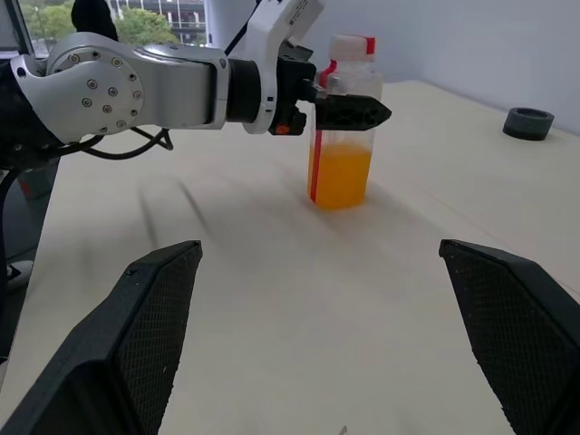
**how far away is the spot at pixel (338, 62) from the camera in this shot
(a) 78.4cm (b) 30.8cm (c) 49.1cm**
b

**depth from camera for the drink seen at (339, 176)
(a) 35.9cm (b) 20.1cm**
a

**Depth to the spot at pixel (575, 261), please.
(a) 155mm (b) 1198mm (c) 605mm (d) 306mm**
d

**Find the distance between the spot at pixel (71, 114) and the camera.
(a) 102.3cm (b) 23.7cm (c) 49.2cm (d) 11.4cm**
b

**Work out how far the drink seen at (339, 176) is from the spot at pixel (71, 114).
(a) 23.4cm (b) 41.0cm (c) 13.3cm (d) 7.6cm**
a

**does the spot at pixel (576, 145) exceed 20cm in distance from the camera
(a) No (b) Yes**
b

